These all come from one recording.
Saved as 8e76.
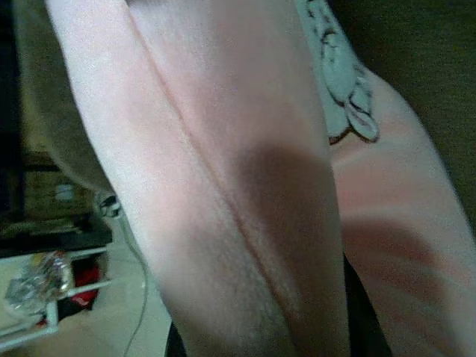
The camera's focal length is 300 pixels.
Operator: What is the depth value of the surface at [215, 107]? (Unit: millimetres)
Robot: About 62 mm.
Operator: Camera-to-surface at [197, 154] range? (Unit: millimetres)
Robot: About 62 mm.
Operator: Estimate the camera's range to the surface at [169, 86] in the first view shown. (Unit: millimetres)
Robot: About 64 mm.
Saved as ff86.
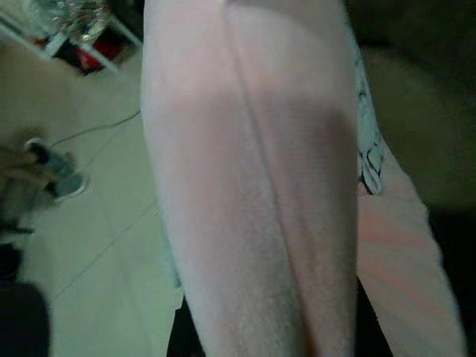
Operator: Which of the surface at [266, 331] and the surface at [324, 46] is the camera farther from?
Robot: The surface at [324, 46].
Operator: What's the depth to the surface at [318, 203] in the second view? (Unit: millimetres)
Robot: About 74 mm.
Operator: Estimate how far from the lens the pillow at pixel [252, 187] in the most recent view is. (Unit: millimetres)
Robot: About 73 mm.
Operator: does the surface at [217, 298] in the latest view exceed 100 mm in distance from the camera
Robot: No.
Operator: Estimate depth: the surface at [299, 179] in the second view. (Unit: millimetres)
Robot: About 74 mm.
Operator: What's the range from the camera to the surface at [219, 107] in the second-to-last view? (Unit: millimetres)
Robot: About 62 mm.
